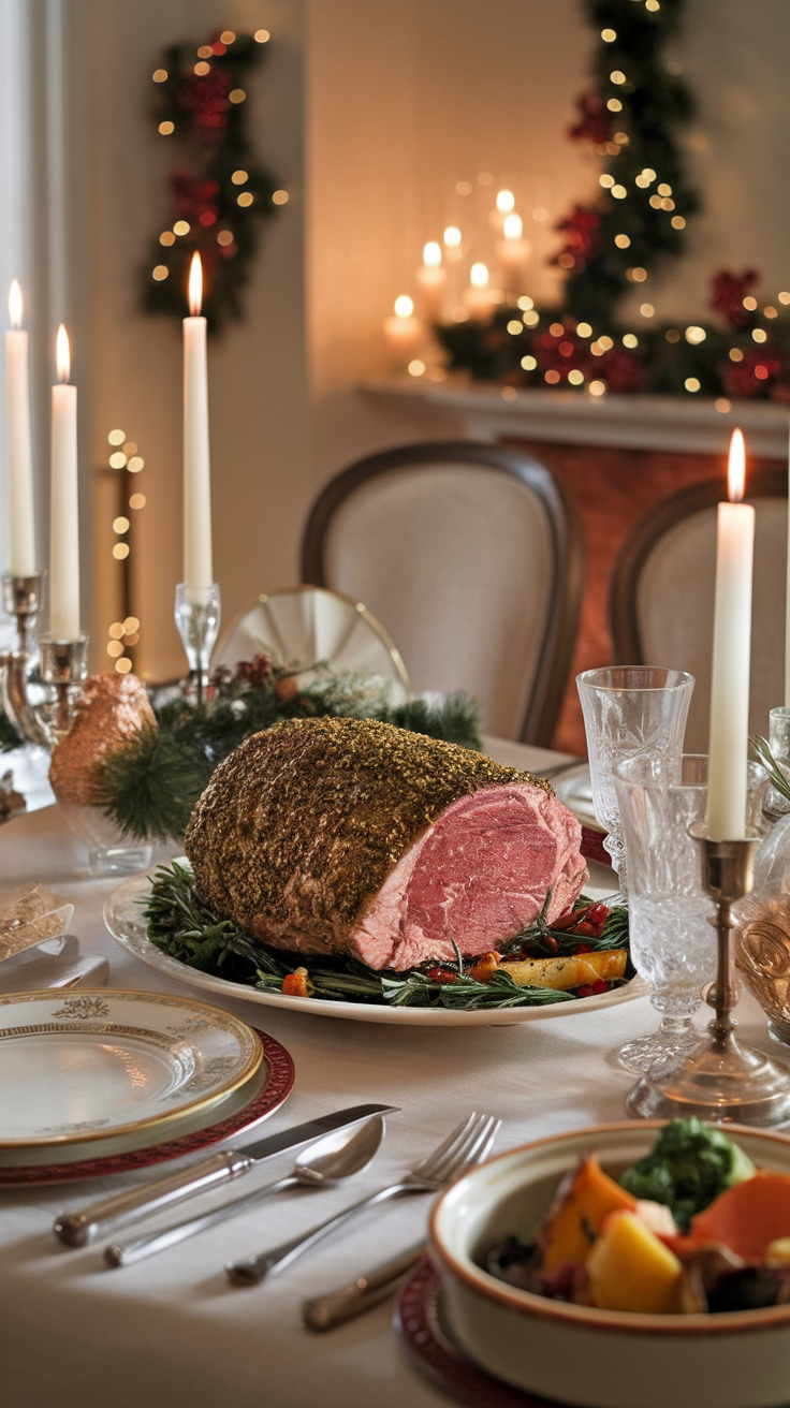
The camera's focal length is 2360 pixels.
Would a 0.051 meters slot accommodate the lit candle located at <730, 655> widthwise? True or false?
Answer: True.
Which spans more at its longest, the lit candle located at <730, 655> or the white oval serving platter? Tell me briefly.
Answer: In real life, the white oval serving platter.
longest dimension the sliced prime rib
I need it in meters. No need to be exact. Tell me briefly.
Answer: Around 0.3 meters, longest side.
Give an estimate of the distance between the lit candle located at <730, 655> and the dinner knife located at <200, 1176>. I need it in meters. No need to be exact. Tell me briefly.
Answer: 0.4 meters or so.
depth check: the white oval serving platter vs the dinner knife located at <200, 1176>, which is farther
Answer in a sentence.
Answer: It's the white oval serving platter.
